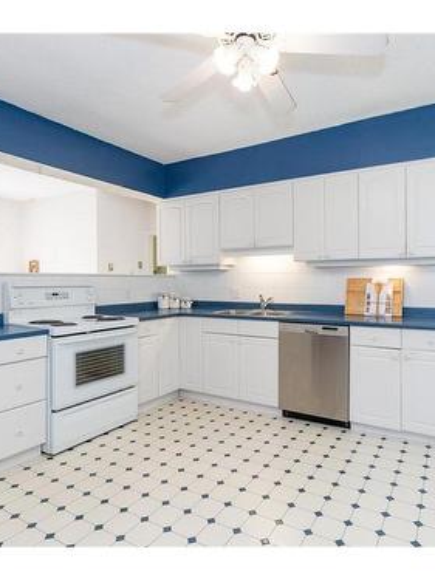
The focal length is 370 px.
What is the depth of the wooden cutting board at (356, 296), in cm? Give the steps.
Edge pixels: (359, 277), (356, 316)
Actual span ≈ 36.3 cm
Apparent span = √((359 - 356)² + (316 - 277)²) = 39 px
Depth = focal length · actual span / apparent span = 370 · 36.3 / 39 = 344.4 cm
